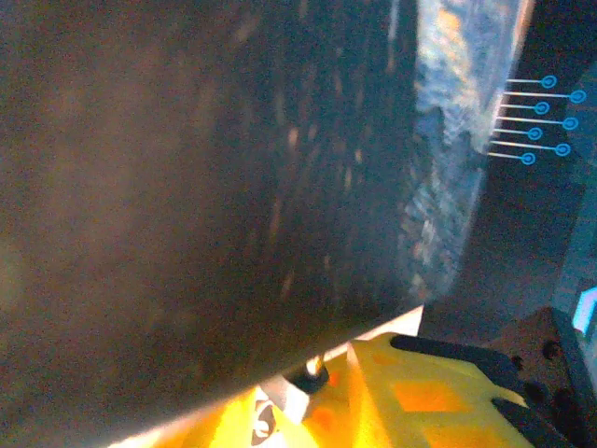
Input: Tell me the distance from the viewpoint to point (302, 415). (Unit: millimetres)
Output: 100 millimetres.
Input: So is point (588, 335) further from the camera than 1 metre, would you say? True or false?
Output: False.
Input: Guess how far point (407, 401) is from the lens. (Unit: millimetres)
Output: 71 millimetres.
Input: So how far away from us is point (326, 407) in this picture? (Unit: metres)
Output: 0.10 metres.
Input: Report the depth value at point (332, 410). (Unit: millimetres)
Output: 102 millimetres.
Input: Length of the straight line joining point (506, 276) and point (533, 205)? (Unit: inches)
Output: 5 inches.
